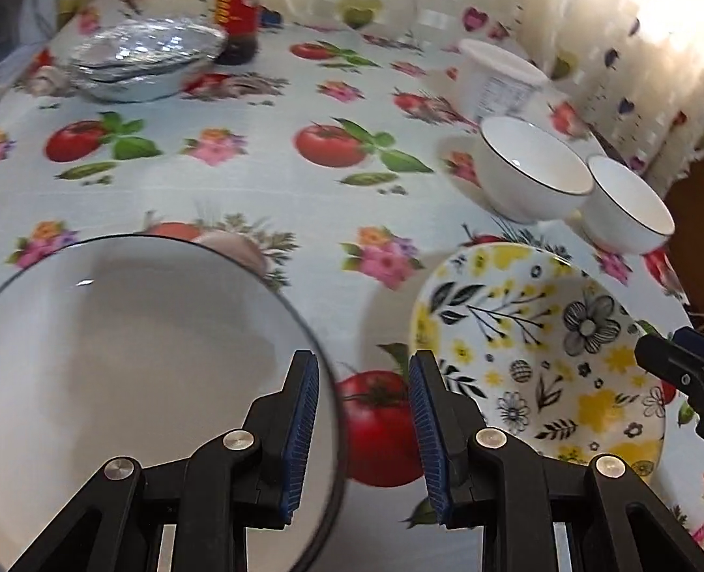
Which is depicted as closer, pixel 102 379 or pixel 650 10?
pixel 102 379

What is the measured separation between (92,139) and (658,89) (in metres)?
1.072

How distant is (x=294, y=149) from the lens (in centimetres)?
33.5

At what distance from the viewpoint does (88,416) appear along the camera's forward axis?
6.09 inches

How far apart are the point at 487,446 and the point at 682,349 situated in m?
0.149

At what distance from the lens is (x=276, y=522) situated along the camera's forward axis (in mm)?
67

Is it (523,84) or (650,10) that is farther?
(650,10)

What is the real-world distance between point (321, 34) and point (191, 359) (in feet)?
1.880

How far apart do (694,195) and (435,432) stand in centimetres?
113.6

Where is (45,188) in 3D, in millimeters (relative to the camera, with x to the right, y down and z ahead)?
(-250, -74, 249)

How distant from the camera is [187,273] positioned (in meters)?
0.176

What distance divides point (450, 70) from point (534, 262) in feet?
1.546

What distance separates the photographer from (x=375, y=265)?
273 millimetres

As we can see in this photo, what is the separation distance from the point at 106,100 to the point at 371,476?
0.421 metres

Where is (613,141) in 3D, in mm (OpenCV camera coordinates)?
(668, -359, 818)

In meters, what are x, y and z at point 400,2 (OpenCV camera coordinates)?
(0.077, -0.457, 0.530)

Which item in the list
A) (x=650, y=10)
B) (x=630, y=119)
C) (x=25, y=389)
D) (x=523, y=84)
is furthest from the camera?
(x=630, y=119)

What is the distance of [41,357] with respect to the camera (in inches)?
5.86

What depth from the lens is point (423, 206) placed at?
1.062ft

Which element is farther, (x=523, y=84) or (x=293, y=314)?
(x=523, y=84)

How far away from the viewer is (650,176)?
0.805 metres

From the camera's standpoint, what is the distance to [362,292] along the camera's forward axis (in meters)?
0.257

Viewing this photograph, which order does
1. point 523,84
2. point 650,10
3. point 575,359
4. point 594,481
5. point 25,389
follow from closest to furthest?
point 594,481 < point 25,389 < point 575,359 < point 523,84 < point 650,10
